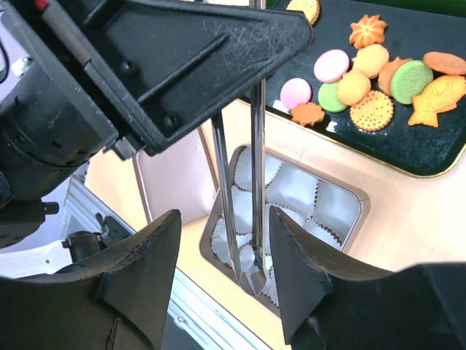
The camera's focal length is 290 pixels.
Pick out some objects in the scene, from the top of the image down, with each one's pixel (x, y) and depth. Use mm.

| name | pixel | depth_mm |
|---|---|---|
| orange flower-shaped cookie | [368, 31] | 338 |
| light orange round cookie | [370, 60] | 331 |
| brown oval cookie | [446, 63] | 287 |
| pink round cookie | [330, 66] | 363 |
| brown oval cookie | [387, 71] | 315 |
| green round cookie | [411, 79] | 302 |
| light orange round cookie | [354, 85] | 332 |
| pink round cookie | [295, 91] | 397 |
| orange fish-shaped cracker | [443, 94] | 291 |
| green round cookie | [328, 100] | 370 |
| light orange round cookie | [375, 111] | 334 |
| orange flower-shaped cookie | [310, 114] | 372 |
| black serving tray | [422, 151] | 317 |
| beige rectangular tray | [180, 177] | 532 |
| beige rectangular tray | [360, 197] | 324 |
| gray compartment tray | [332, 210] | 365 |

